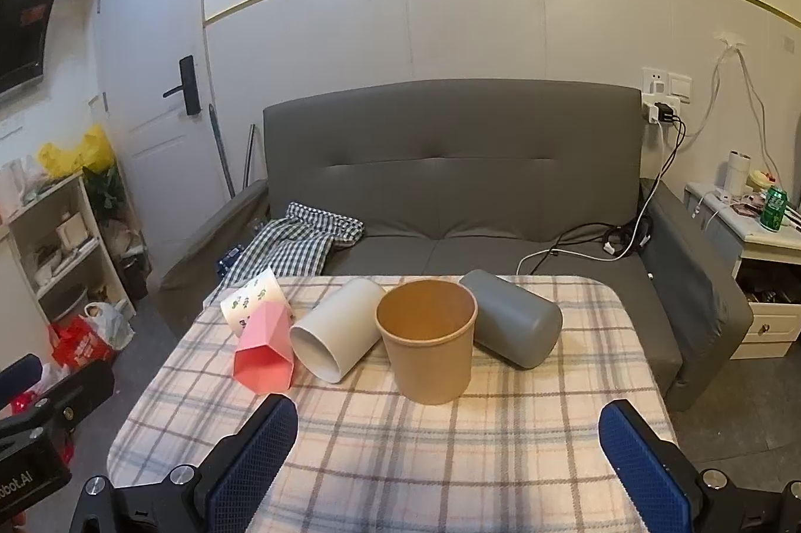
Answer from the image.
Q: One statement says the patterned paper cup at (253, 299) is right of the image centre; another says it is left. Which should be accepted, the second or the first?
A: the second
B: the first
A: A
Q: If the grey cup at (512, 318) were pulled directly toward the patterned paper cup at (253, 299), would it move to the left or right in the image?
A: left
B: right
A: A
